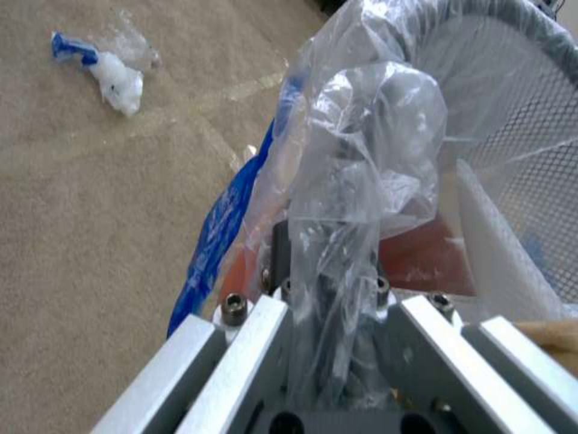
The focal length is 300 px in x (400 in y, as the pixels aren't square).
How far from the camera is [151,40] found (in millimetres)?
755

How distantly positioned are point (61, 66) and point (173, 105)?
205mm

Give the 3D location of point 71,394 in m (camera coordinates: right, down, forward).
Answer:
(-0.242, 0.148, 0.322)

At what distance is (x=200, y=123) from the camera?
2.245 ft

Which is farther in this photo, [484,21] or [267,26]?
[267,26]

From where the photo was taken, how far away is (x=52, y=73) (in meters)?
0.53

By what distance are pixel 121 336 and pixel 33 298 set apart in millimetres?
103

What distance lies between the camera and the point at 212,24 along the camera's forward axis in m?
0.99

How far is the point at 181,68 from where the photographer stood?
759 mm

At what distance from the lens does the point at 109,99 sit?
1.777 ft

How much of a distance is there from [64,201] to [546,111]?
540 mm

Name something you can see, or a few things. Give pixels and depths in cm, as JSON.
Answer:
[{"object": "blue wrapper", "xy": [89, 55], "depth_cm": 55.3}]

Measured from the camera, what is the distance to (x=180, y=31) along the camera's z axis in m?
0.86

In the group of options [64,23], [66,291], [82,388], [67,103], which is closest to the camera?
[82,388]

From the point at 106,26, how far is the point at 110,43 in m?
0.10

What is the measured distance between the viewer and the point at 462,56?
0.444 ft

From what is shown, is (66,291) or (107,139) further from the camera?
(107,139)

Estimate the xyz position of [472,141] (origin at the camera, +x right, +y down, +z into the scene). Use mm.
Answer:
(112, -35, 180)
